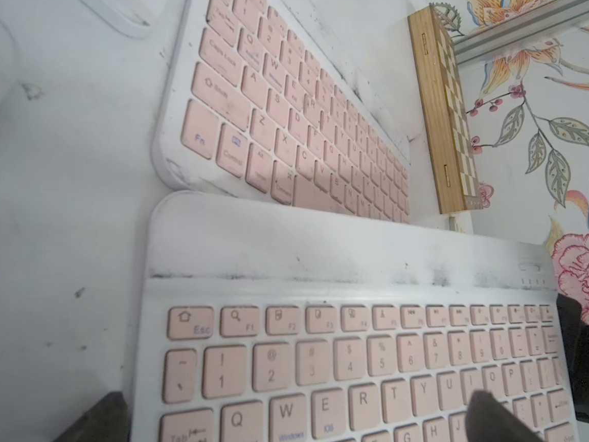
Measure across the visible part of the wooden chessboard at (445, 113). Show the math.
Real size ≈ 23.8 cm
Edge pixels: (428, 6), (461, 210)
Size in the image = √((461 - 428)² + (210 - 6)²) = 207 px
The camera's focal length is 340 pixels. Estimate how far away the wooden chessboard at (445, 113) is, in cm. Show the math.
Depth = focal length × real size / size in the image = 340 × 23.8 / 207 = 39.1 cm
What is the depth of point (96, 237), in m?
0.098
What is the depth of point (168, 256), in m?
0.106
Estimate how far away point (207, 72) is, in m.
0.134
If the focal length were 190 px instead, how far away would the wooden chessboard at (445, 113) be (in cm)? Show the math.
Depth = focal length × real size / size in the image = 190 × 23.8 / 207 = 21.8 cm
